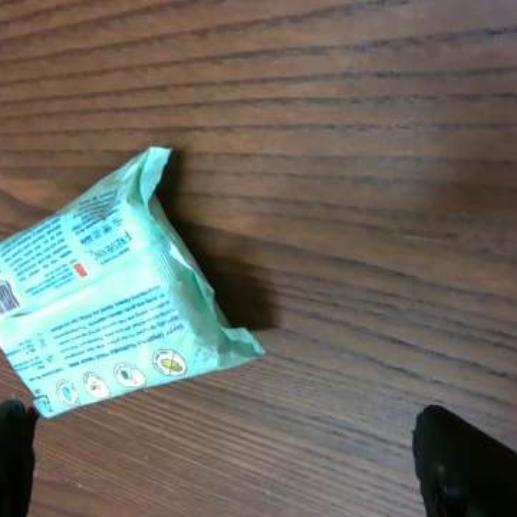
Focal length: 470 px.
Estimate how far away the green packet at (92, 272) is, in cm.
16.7
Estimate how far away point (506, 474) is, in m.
0.065
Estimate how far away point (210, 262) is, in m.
0.170
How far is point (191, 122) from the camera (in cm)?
15.6
